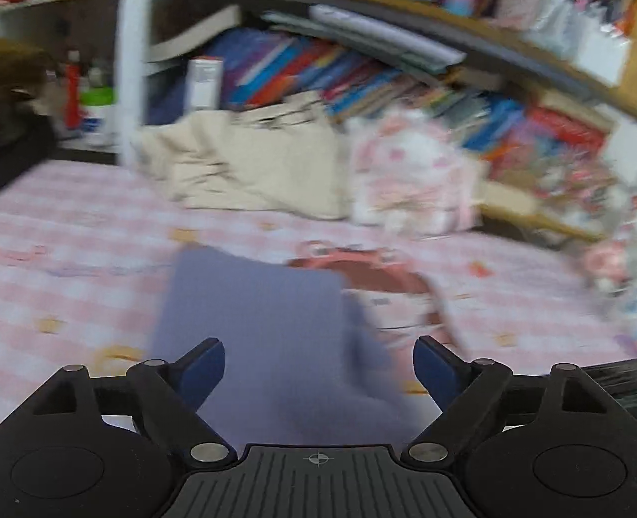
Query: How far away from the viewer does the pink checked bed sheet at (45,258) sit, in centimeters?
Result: 34.7 centimeters
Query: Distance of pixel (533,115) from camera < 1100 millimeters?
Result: yes
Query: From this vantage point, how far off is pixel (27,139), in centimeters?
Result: 47.0 centimeters
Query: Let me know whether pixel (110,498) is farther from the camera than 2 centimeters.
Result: yes
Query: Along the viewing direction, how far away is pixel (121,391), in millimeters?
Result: 82 millimeters
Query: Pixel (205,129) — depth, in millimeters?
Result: 493 millimeters
